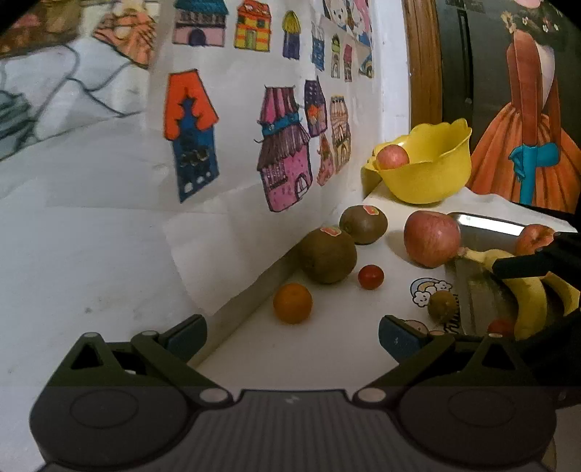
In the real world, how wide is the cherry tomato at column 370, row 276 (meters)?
0.027
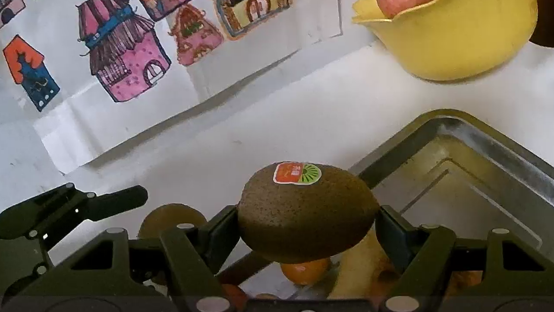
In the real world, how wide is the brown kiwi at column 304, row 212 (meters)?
0.036
